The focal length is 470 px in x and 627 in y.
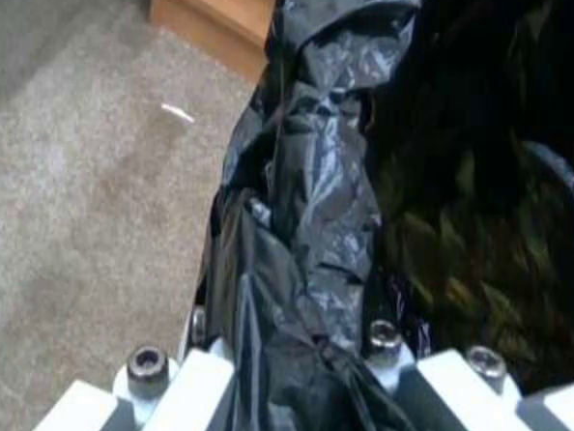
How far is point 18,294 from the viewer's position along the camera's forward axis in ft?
1.46

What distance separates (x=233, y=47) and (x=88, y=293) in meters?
0.39

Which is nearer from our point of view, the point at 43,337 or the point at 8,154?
the point at 43,337

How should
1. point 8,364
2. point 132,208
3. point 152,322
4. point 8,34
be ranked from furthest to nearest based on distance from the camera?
point 8,34 → point 132,208 → point 152,322 → point 8,364

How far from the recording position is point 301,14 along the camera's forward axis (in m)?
0.15

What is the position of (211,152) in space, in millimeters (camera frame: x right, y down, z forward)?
(-106, -65, 640)

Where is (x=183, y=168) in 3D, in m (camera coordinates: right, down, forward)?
(-0.138, -0.046, 0.607)

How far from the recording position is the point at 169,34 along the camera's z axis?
73.6cm

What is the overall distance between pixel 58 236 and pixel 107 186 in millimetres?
79

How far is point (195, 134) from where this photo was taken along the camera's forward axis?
2.121 ft

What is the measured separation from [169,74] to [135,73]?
1.97 inches

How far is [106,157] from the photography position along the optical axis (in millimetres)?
570

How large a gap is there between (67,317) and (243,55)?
0.41 metres

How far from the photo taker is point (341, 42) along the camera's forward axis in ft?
0.46

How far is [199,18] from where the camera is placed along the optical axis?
2.372ft

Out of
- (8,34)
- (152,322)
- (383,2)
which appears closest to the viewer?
(383,2)

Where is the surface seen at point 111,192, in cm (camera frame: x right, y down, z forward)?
(-21.2, -2.1, 54.6)

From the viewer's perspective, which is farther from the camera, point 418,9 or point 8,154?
point 8,154

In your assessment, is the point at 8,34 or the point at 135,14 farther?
the point at 135,14

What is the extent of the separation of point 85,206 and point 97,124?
107mm

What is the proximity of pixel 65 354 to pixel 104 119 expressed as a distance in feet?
0.85

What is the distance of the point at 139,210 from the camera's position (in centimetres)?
55.0

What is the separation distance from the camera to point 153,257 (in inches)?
20.62
